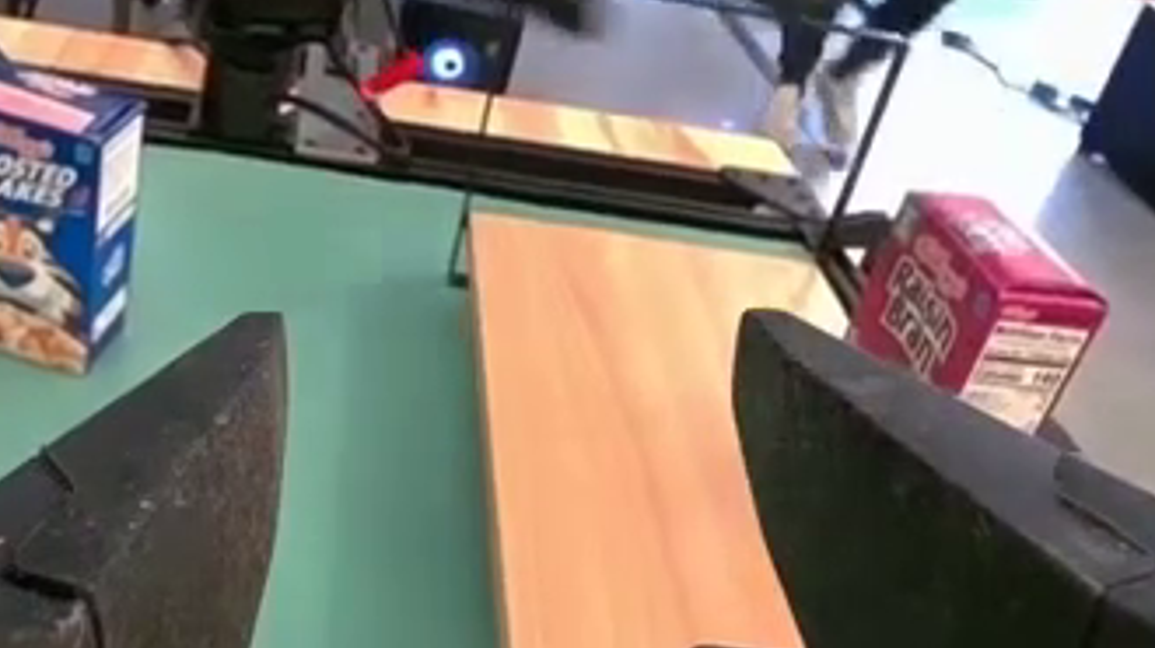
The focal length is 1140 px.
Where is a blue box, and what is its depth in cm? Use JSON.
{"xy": [36, 134], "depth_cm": 45.7}
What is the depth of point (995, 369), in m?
0.39
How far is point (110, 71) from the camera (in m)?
0.75
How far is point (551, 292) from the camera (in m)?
0.56
